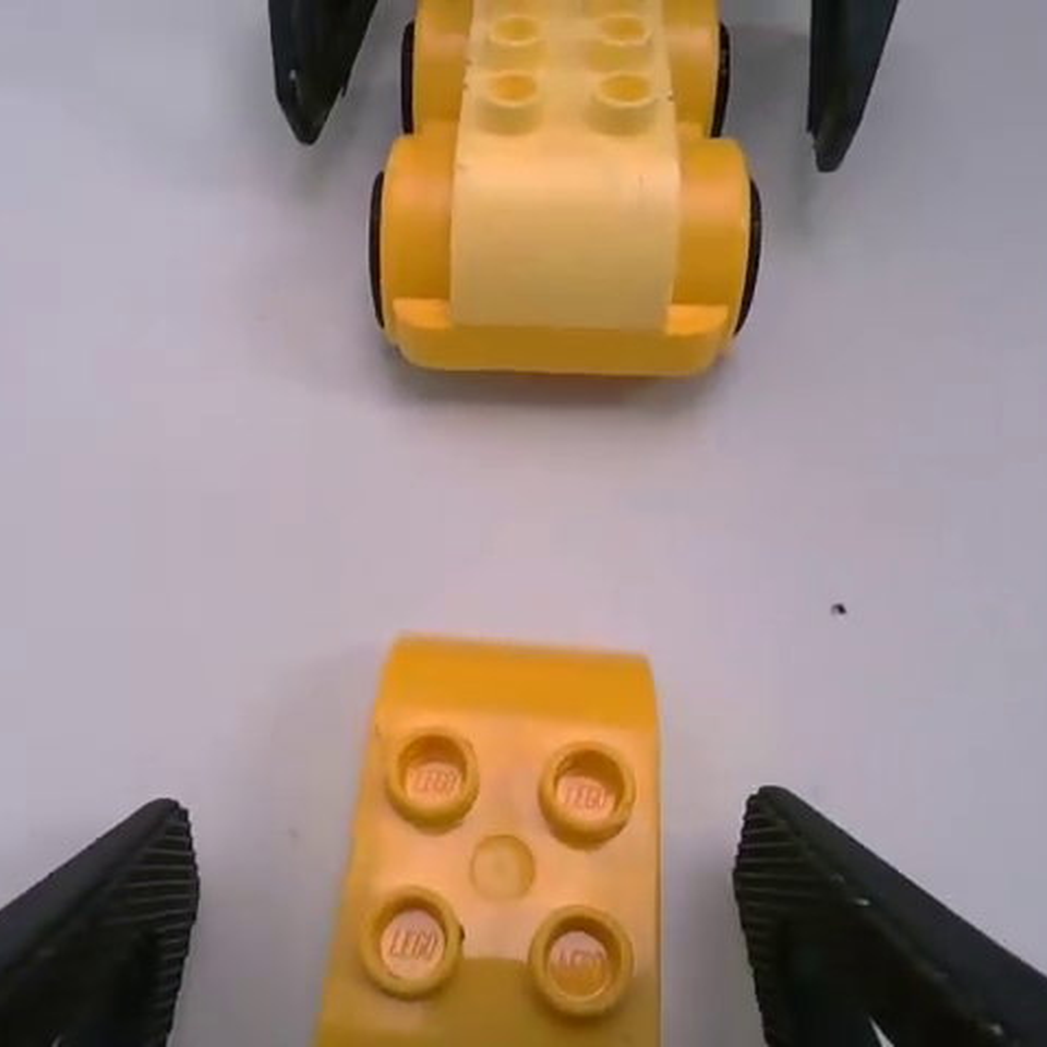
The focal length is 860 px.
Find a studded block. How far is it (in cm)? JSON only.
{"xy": [504, 875], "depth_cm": 8.3}
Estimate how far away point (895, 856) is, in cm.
10.4
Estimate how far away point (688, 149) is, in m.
0.12
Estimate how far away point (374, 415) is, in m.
0.14
